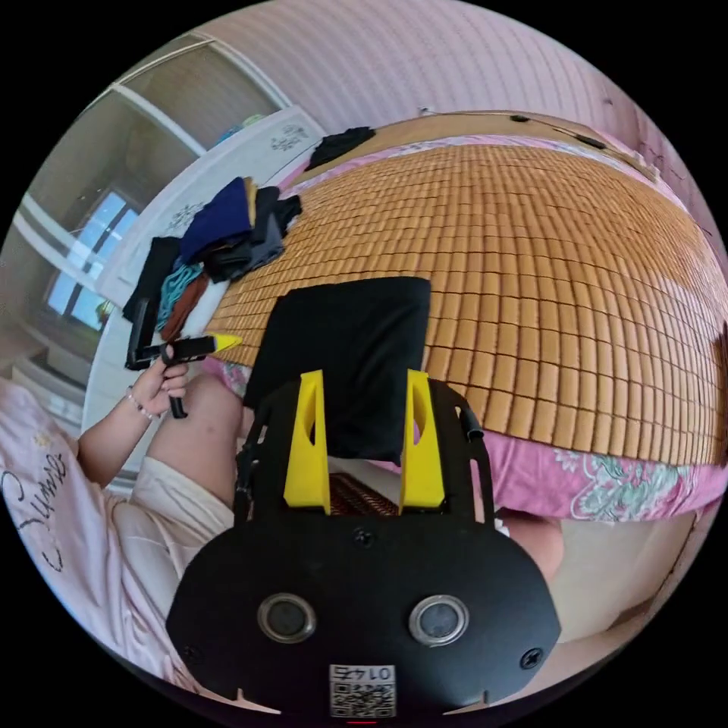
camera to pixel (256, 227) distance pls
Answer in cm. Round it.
I'd say 50 centimetres.
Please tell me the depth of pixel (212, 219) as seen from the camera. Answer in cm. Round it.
Estimated at 43 centimetres.
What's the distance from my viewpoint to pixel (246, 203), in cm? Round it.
Pixel (246, 203) sits about 46 centimetres away.
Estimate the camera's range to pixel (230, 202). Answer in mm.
Estimated at 445 millimetres.
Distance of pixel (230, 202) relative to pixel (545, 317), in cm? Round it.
They're about 80 centimetres apart.
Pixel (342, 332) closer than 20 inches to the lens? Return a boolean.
true
